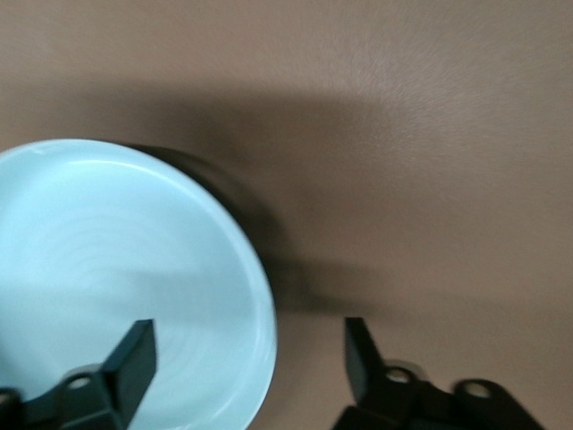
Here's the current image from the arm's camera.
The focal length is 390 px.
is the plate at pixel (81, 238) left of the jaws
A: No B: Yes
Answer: B
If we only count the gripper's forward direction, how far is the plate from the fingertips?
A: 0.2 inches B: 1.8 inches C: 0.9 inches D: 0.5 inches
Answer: B
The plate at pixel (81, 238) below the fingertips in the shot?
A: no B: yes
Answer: A
